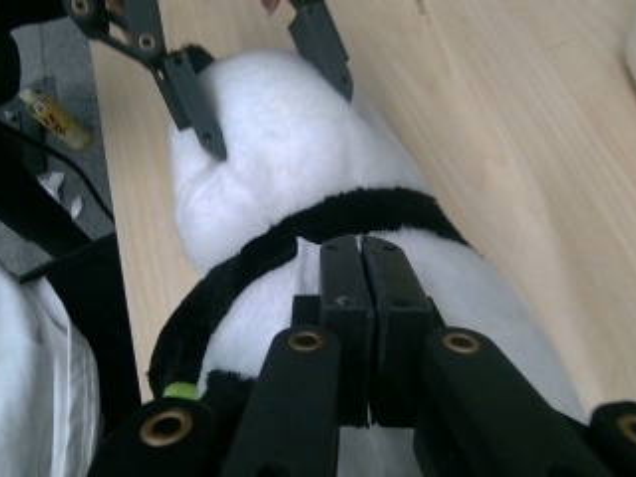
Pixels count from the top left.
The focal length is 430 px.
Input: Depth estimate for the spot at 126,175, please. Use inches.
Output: 12 inches
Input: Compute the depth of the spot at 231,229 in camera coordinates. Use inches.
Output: 6 inches
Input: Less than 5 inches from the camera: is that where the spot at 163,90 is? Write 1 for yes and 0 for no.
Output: 0
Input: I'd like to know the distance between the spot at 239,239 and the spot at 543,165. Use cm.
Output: 20 centimeters
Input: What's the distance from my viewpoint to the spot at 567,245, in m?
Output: 0.24 meters
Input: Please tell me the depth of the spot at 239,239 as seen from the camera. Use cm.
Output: 16 centimeters
